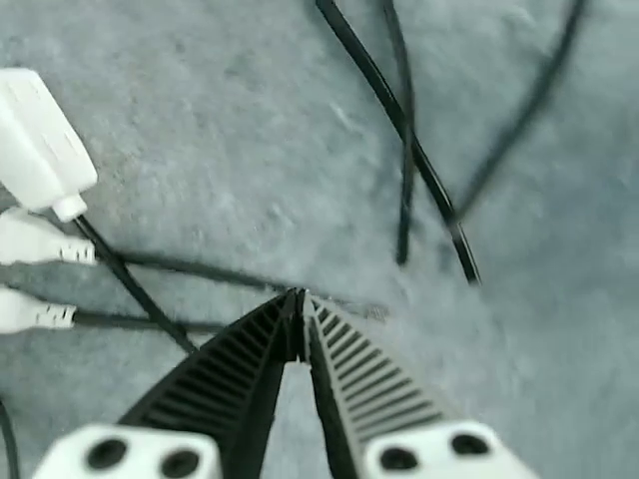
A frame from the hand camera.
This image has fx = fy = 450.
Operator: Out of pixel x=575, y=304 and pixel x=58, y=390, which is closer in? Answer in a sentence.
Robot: It looks like pixel x=575, y=304 is nearer.
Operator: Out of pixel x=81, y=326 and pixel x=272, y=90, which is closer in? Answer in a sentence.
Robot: It looks like pixel x=272, y=90 is nearer.
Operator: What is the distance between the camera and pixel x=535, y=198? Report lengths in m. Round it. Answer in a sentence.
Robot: It's roughly 0.17 metres from the lens.
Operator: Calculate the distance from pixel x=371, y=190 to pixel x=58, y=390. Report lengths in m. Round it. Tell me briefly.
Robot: Estimated: 0.18 metres.
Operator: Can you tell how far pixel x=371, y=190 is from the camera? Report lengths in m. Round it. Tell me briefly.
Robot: 0.18 metres from the camera.
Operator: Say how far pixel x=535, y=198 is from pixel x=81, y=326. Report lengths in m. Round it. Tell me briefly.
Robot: 0.21 metres or so.
